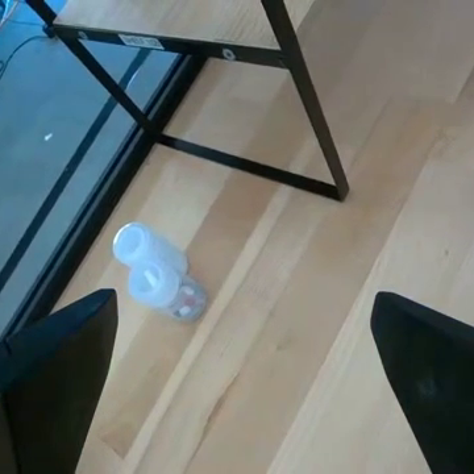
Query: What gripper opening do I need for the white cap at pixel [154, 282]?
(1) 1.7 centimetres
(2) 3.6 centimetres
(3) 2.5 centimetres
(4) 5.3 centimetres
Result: 2
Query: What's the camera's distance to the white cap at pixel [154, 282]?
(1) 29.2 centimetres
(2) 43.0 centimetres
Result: 1
